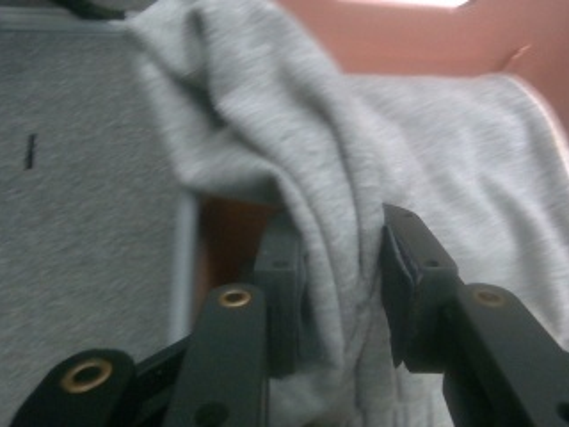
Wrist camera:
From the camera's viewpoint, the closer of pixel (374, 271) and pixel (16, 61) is pixel (374, 271).
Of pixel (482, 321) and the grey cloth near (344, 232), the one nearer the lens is pixel (482, 321).
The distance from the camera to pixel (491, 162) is 0.18 meters.
